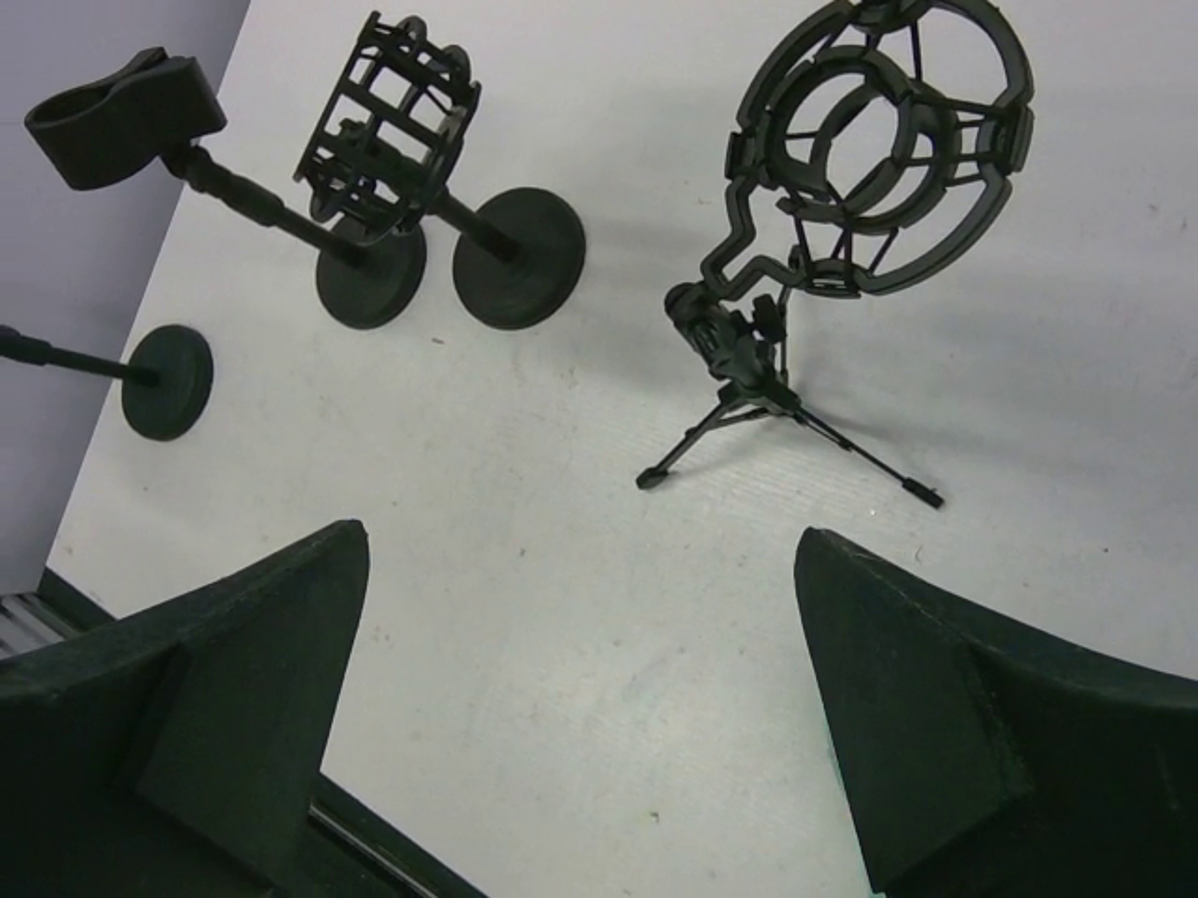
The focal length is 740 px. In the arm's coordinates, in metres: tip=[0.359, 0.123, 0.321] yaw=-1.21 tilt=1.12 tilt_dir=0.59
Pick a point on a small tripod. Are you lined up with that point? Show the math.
Small tripod: at (772, 397)
Spot straight below the gripper: (816, 575)
Offset right in the picture ≈ -0.006 m
Offset up in the picture ≈ 0.090 m
Picture right, in the arm's axes = (cos(yaw), sin(yaw)) = (cos(-1.21), sin(-1.21)) = (0.353, -0.936)
Picture up, in the arm's axes = (-sin(yaw), cos(yaw)) = (0.936, 0.353)
Move = offset right × picture right + offset up × picture up = -0.006 × (0.353, -0.936) + 0.090 × (0.936, 0.353) = (0.082, 0.037) m
New position = tip + move = (0.359, 0.123) + (0.082, 0.037) = (0.441, 0.160) m
Length of the move = √(0.082² + 0.037²) = 0.090 m
Lined up (within 0.02 m)? 0.090 ≥ 0.02, so no
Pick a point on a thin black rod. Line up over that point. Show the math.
Thin black rod: at (455, 214)
Spot straight below the gripper: (816, 575)
Offset right in the picture ≈ -0.201 m
Offset up in the picture ≈ 0.231 m
Picture right, in the arm's axes = (cos(yaw), sin(yaw)) = (cos(-1.21), sin(-1.21)) = (0.353, -0.936)
Picture up, in the arm's axes = (-sin(yaw), cos(yaw)) = (0.936, 0.353)
Move = offset right × picture right + offset up × picture up = -0.201 × (0.353, -0.936) + 0.231 × (0.936, 0.353) = (0.145, 0.270) m
New position = tip + move = (0.359, 0.123) + (0.145, 0.270) = (0.504, 0.393) m
Length of the move = √(0.145² + 0.270²) = 0.306 m
Already lined up (within 0.02 m)? 0.306 ≥ 0.02, so no
